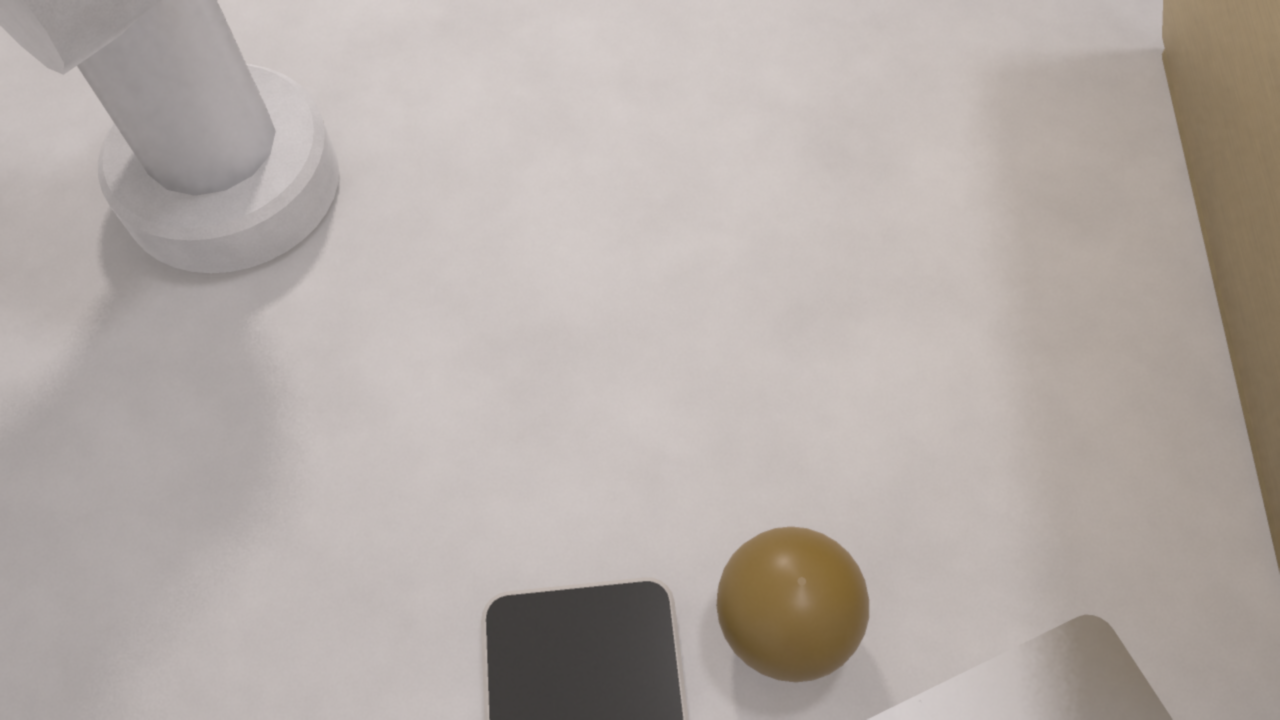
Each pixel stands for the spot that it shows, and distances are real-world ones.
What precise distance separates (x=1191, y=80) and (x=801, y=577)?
0.303 metres

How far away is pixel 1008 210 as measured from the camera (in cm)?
52.5

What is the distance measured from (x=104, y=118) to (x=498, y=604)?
33.6cm

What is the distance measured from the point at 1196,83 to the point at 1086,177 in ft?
0.221

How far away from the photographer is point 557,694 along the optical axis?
16.17 inches

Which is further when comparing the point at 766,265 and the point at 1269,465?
the point at 766,265

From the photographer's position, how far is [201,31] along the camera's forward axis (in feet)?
1.401

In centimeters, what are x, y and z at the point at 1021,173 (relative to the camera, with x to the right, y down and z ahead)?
(18.8, -9.2, 53.5)

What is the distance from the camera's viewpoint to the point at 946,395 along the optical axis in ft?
1.569

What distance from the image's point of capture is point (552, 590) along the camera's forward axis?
16.91 inches

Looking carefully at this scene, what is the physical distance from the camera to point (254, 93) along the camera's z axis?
0.479 meters

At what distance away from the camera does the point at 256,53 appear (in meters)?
0.576

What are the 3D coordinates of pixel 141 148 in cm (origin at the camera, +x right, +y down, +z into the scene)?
(-21.3, -9.1, 46.5)

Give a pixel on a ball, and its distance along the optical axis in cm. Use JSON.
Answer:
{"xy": [793, 604], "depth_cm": 37.9}

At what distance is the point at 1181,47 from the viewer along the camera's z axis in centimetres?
50.9

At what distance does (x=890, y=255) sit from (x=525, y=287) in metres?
0.173

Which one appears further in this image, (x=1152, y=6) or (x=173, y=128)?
(x=1152, y=6)

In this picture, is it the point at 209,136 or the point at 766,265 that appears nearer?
the point at 209,136
